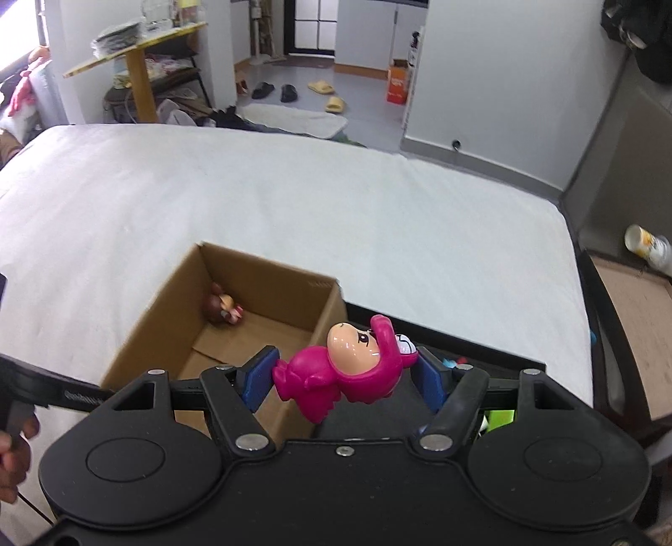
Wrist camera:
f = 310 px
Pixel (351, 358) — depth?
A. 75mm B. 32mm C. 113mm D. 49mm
C. 113mm
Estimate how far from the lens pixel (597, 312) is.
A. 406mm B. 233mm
A. 406mm
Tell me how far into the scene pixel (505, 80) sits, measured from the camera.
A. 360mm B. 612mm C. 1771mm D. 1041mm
D. 1041mm
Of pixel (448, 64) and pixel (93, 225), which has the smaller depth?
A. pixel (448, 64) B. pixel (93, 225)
B. pixel (93, 225)
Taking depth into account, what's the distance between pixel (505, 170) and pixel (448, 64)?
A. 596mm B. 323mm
A. 596mm
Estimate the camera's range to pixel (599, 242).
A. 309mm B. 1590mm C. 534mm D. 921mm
C. 534mm
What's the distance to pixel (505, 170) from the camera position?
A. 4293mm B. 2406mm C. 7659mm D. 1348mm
D. 1348mm
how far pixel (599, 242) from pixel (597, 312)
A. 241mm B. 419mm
A. 241mm
